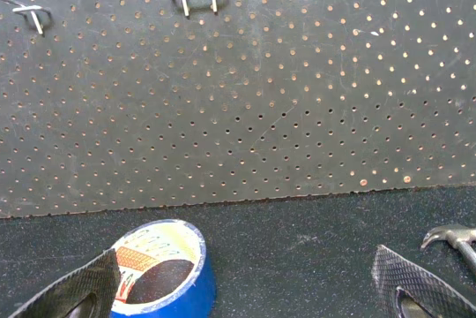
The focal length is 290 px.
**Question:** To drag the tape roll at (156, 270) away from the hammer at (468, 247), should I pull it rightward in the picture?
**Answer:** no

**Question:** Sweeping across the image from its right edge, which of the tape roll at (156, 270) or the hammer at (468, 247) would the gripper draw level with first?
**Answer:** the hammer

